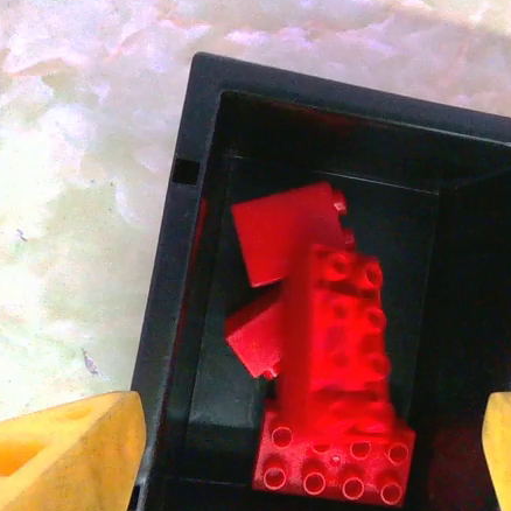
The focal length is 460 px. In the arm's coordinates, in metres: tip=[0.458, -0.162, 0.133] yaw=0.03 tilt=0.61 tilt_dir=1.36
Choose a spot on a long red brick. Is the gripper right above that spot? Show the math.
Long red brick: pixel (337, 338)
Going straight down, the gripper lands at: (280, 339)
Error right in the picture ~ 0.019 m
Error up in the picture ~ 0.001 m
Picture right, in the arm's axes = (cos(yaw), sin(yaw)) = (cos(0.03), sin(0.03)) = (1.000, 0.030)
Picture up, in the arm's axes = (-sin(yaw), cos(yaw)) = (-0.030, 1.000)
Move = error right * picture right + error up * picture up = 0.019 * (1.000, 0.030) + 0.001 * (-0.030, 1.000) = (0.019, 0.002) m
Target = tip + move = (0.458, -0.162) + (0.019, 0.002) = (0.477, -0.160) m
Length of the move = sqrt(0.019**2 + 0.002**2) = 0.019 m
Lined up (within 0.02 m)? 0.019 < 0.02, so yes
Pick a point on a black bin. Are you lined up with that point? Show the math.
Black bin: pixel (174, 256)
Going straight down, the gripper lands at: (280, 339)
Error right in the picture ~ -0.033 m
Error up in the picture ~ 0.028 m
Picture right, in the arm's axes = (cos(yaw), sin(yaw)) = (cos(0.03), sin(0.03)) = (1.000, 0.030)
Picture up, in the arm's axes = (-sin(yaw), cos(yaw)) = (-0.030, 1.000)
Move = error right * picture right + error up * picture up = -0.033 * (1.000, 0.030) + 0.028 * (-0.030, 1.000) = (-0.034, 0.027) m
Target = tip + move = (0.458, -0.162) + (-0.034, 0.027) = (0.424, -0.135) m
Length of the move = sqrt((-0.034)**2 + 0.027**2) = 0.043 m
Lined up (within 0.02 m)? 0.043 >= 0.02, so no
